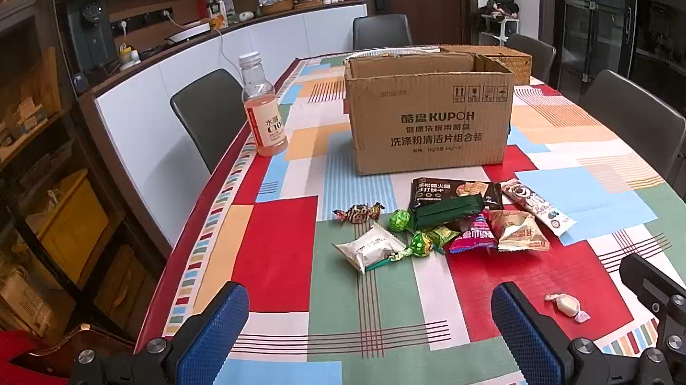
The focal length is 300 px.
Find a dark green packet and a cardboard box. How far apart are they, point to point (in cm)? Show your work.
Dark green packet: at (433, 214), depth ≈ 33.2 cm
Cardboard box: at (440, 109), depth ≈ 37.2 cm
Difference in the image plane ≈ 14.0 cm
Depth difference = 37.2 - 33.2 = 4.0 cm
Straight-line distance = sqrt(difference in the image plane^2 + depth difference^2) = sqrt(14.0^2 + 4.0^2) = 14.6 cm
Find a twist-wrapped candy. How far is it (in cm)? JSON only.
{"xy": [401, 217], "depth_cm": 33.7}
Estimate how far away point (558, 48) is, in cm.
159.9
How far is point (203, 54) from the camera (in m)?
1.221
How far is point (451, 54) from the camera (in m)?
0.453
